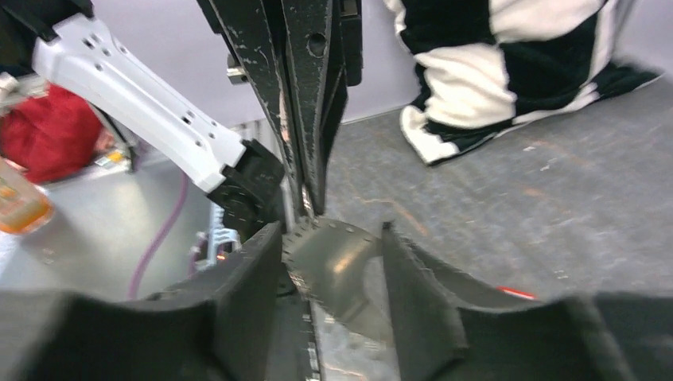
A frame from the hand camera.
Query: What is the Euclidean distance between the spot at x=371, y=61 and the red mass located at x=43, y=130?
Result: 26.4 inches
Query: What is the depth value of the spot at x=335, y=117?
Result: 7.6 inches
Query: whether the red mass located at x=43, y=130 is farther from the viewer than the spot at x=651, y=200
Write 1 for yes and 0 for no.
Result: 1
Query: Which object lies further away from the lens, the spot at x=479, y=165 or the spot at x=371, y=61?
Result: The spot at x=371, y=61
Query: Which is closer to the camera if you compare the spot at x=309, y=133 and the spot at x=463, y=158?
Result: The spot at x=309, y=133
